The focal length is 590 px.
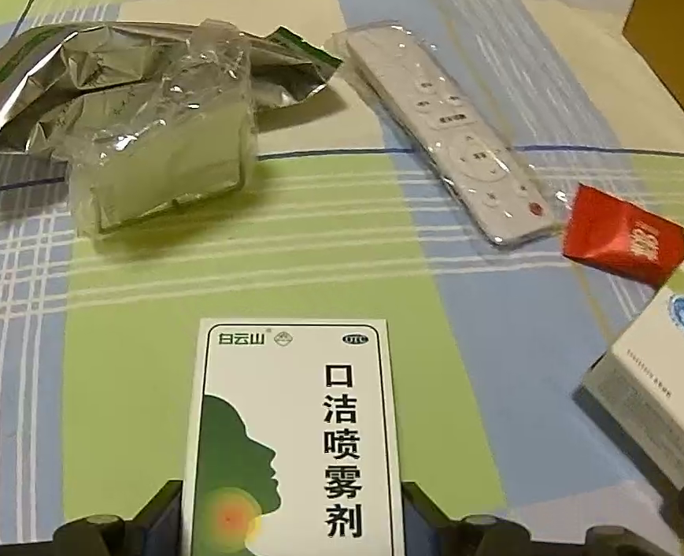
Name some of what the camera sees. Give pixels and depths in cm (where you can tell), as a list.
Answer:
- clear-wrapped pale packet [164, 164]
- green-and-white spray box [294, 478]: 13.7 cm

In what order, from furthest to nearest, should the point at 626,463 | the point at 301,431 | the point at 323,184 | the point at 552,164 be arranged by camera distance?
1. the point at 552,164
2. the point at 323,184
3. the point at 626,463
4. the point at 301,431

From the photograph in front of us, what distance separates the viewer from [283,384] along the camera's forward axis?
0.503 ft

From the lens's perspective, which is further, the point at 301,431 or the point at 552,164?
the point at 552,164

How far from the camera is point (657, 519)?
0.182 m

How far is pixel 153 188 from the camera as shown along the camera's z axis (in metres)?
0.220

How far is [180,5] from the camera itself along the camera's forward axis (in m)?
0.343

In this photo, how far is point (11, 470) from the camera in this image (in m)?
0.168

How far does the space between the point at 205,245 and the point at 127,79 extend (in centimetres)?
8.2

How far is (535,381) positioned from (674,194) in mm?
164

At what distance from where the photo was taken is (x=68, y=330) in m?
0.203

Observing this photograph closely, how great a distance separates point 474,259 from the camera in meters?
0.243

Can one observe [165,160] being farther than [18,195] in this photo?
No

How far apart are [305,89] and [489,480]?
190 millimetres

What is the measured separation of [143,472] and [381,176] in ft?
0.537

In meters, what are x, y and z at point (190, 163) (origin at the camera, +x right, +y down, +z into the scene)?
(-0.058, -0.046, 0.222)

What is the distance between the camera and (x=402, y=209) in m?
0.255

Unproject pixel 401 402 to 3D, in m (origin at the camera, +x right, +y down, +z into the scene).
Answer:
(0.021, 0.043, 0.200)
